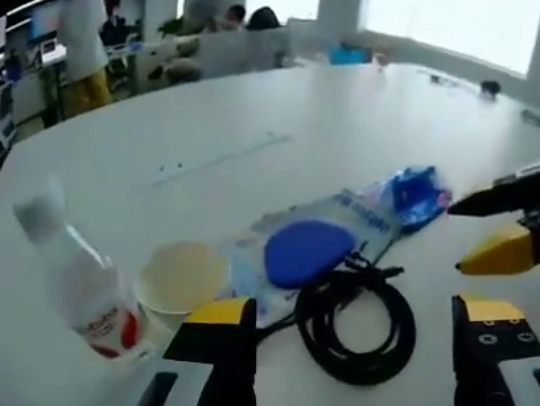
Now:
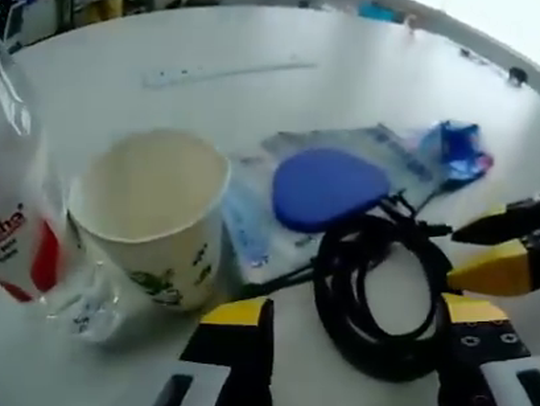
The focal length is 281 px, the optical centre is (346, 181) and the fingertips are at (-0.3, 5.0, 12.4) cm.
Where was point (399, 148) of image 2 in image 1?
[361, 208]
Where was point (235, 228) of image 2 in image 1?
[241, 292]
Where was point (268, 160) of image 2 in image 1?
[259, 239]
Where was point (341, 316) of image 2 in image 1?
[323, 346]
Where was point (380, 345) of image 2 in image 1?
[348, 360]
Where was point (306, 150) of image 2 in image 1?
[287, 224]
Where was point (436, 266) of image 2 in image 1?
[393, 300]
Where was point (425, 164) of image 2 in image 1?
[383, 217]
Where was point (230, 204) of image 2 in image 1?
[235, 276]
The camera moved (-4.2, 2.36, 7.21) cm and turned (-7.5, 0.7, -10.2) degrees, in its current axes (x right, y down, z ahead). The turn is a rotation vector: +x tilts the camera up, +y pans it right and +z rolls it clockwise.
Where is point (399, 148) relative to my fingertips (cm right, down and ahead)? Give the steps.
Match in image 1: (361, 208)
Lens distortion: small
Without the rotation = (361, 208) rotated by (7.5, -0.7, 10.2) degrees = (356, 173)
Shift in x = 356 - 399 = -43 px
Pixels from centre = 356 - 346 = 10 px
Depth = (focal length × move right - pixels from centre × move ahead) / shift = (281 × (-4.2) - 10 × 7.21) / (-43) = (-1180.2 - 72.1) / (-43) = -1252.3 / (-43) = 29.1 cm
Right of the camera = (x - centre x) × depth / focal length = (399 - 346) × 29.1 / 281 = 5.5 cm
Down from the camera = (y - centre y) × depth / focal length = (148 - 181) × 29.1 / 281 = -3.4 cm
Offset = (right, down, depth) - fingertips = (5.5, -3.4, 29.1) - (-0.3, 5.0, 12.4) = (5.8, -8.4, 16.7) cm
Between the fingers? no
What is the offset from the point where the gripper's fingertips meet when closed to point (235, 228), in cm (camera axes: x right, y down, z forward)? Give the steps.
Match in image 1: (241, 292)
Lens distortion: too large to triangulate
Depth ≈ 16.1 cm
Right of the camera ≈ -6.8 cm
Down from the camera ≈ 2.8 cm
Offset = (right, down, depth) - fingertips = (-6.8, 2.8, 16.1) - (-0.3, 5.0, 12.4) = (-6.5, -2.2, 3.7) cm
Between the fingers? no
